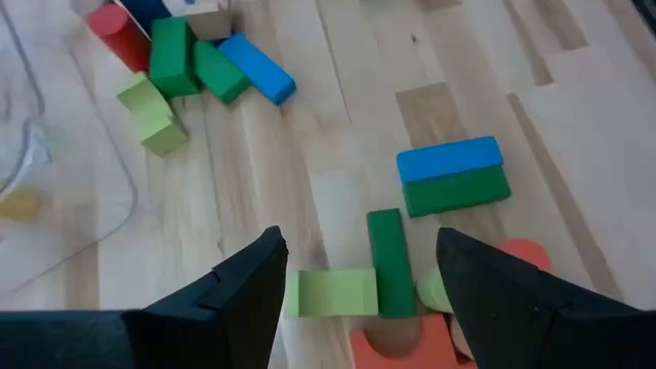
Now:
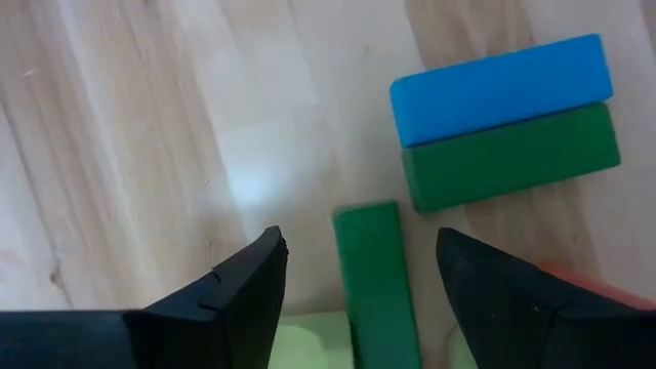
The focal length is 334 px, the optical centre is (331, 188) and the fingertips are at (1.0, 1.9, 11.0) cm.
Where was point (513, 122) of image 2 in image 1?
[456, 173]
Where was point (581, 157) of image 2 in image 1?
[490, 190]
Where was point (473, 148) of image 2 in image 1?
[437, 184]
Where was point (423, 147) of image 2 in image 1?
[413, 183]
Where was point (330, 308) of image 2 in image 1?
[366, 265]
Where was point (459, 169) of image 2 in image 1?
[430, 193]
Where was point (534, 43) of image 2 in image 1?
[467, 139]
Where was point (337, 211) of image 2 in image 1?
[368, 213]
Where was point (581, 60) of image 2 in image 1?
[486, 147]
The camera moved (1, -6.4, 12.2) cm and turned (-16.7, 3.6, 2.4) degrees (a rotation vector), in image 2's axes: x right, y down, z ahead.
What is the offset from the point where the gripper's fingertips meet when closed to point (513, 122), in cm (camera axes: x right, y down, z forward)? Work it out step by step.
In image 1: (456, 173)
Lens distortion: small
Without the rotation = (456, 173) rotated by (16.7, -3.6, -2.4) degrees = (436, 68)
Shift in x = 436 − 513 = -77 px
Pixels from centre = 436 − 331 = 105 px
Depth = (focal length × move right − pixels from centre × move ahead) / shift = (334 × 1 − 105 × 12.2) / (-77) = (334 − 1281) / (-77) = -947 / (-77) = 12.3 cm
Right of the camera = (x − centre x) × depth / focal length = (513 − 331) × 12.3 / 334 = 6.7 cm
Down from the camera = (y − centre y) × depth / focal length = (122 − 188) × 12.3 / 334 = -2.4 cm
Offset = (right, down, depth) − fingertips = (6.7, -2.4, 12.3) − (1.0, 1.9, 11.0) = (5.7, -4.3, 1.3) cm
Between the fingers? no
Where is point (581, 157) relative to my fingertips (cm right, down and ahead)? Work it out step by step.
In image 1: (490, 190)
Lens distortion: small
Without the rotation = (490, 190) rotated by (16.7, -3.6, -2.4) degrees = (469, 85)
Shift in x = 469 − 581 = -112 px
Pixels from centre = 469 − 331 = 138 px
Depth = (focal length × move right − pixels from centre × move ahead) / shift = (334 × 1 − 138 × 12.2) / (-112) = (334 − 1683.6) / (-112) = -1349.6 / (-112) = 12.0 cm
Right of the camera = (x − centre x) × depth / focal length = (581 − 331) × 12.0 / 334 = 9.0 cm
Down from the camera = (y − centre y) × depth / focal length = (157 − 188) × 12.0 / 334 = -1.1 cm
Offset = (right, down, depth) − fingertips = (9.0, -1.1, 12.0) − (1.0, 1.9, 11.0) = (8.0, -3.0, 1.0) cm
Between the fingers? no
